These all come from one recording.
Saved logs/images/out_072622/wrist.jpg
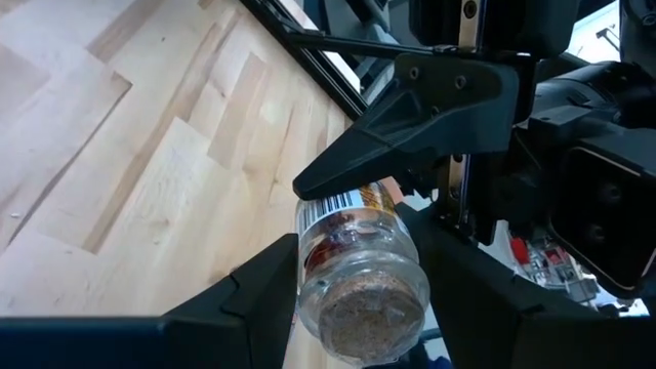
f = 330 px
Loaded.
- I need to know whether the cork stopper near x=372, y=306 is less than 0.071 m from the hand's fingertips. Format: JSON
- {"value": true}
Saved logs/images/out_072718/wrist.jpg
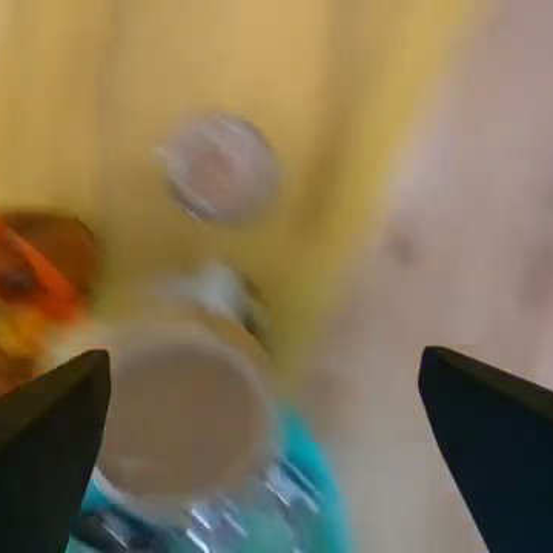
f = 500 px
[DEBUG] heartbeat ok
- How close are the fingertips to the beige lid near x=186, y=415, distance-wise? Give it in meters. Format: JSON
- {"value_m": 0.033}
